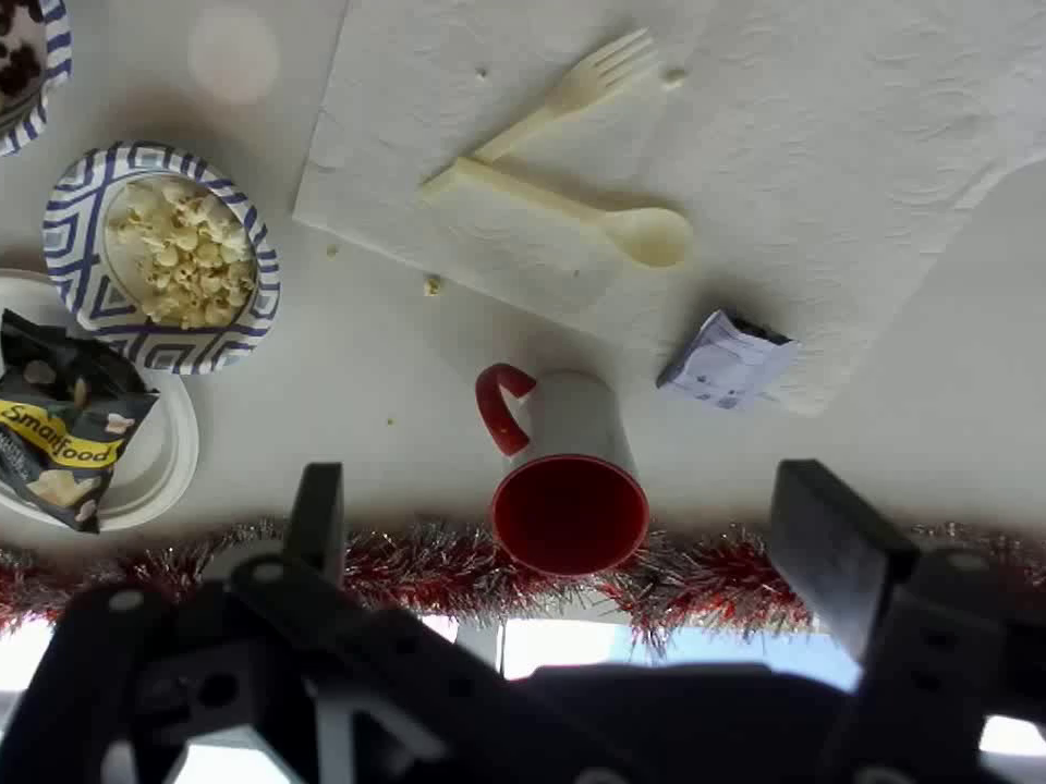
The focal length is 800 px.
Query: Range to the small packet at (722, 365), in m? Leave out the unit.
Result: 0.495
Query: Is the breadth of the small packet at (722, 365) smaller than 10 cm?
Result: yes
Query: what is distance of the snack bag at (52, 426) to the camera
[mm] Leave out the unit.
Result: 557
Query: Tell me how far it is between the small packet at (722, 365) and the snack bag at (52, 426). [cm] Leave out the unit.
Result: 44.9
